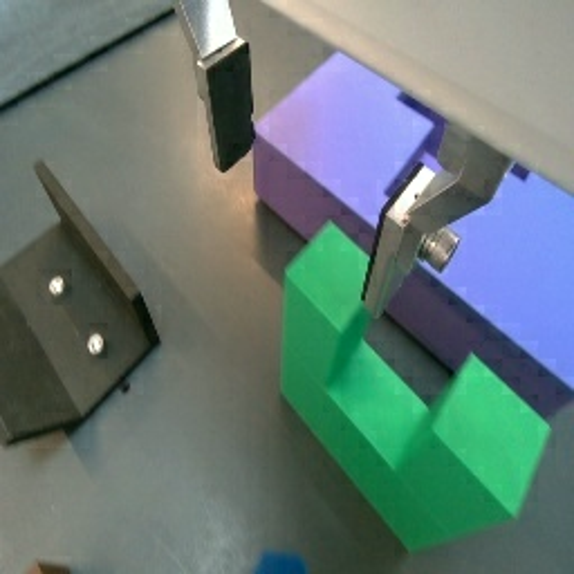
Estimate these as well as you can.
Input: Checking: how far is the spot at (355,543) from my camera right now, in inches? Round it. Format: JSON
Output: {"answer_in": 8}
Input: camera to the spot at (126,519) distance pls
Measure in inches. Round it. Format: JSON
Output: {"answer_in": 8}
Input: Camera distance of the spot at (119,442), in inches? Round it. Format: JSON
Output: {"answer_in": 8}
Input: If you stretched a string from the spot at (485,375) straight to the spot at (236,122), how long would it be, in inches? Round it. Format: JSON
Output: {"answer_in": 5}
